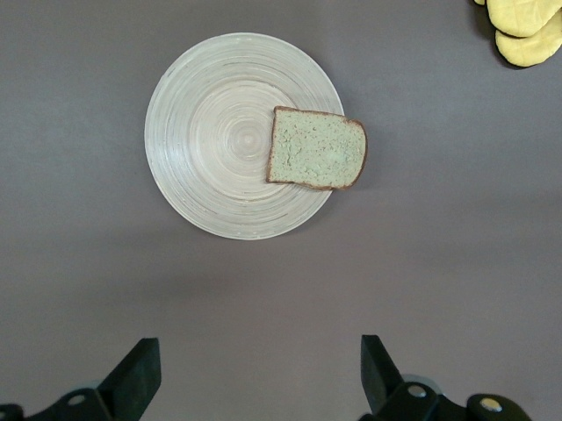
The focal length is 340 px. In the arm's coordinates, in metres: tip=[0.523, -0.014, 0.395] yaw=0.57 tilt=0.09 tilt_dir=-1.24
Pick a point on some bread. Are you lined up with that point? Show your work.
Bread: pixel (319, 148)
Going straight down, the gripper lands at: (282, 212)
Offset right in the image ≈ 0.056 m
Offset up in the image ≈ 0.097 m
Image right, in the arm's axes = (cos(yaw), sin(yaw)) = (cos(0.57), sin(0.57)) = (0.842, 0.540)
Image up, in the arm's axes = (-sin(yaw), cos(yaw)) = (-0.540, 0.842)
Move = offset right * image right + offset up * image up = 0.056 * (0.842, 0.540) + 0.097 * (-0.540, 0.842) = (-0.005, 0.112) m
Goal = tip + move = (0.523, -0.014) + (-0.005, 0.112) = (0.518, 0.098) m
Length of the move = sqrt((-0.005)^2 + 0.112^2) = 0.112 m
Lined up (within 0.02 m)? 0.112 >= 0.02, so no
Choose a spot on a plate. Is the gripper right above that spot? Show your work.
Plate: pixel (209, 114)
Going straight down, the gripper lands at: (282, 212)
Offset right in the image ≈ -0.111 m
Offset up in the image ≈ 0.153 m
Image right, in the arm's axes = (cos(yaw), sin(yaw)) = (cos(0.57), sin(0.57)) = (0.842, 0.540)
Image up, in the arm's axes = (-sin(yaw), cos(yaw)) = (-0.540, 0.842)
Move = offset right * image right + offset up * image up = -0.111 * (0.842, 0.540) + 0.153 * (-0.540, 0.842) = (-0.176, 0.069) m
Goal = tip + move = (0.523, -0.014) + (-0.176, 0.069) = (0.347, 0.055) m
Length of the move = sqrt((-0.176)^2 + 0.069^2) = 0.189 m
Lined up (within 0.02 m)? 0.189 >= 0.02, so no
